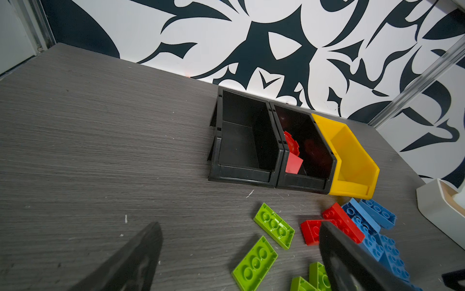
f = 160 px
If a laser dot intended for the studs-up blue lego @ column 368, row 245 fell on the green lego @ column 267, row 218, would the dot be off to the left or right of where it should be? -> left
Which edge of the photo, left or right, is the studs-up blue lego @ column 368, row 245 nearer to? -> right
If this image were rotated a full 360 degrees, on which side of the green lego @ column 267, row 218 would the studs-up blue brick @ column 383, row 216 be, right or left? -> right
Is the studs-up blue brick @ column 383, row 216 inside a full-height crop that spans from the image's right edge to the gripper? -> yes
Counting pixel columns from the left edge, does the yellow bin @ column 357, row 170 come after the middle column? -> yes
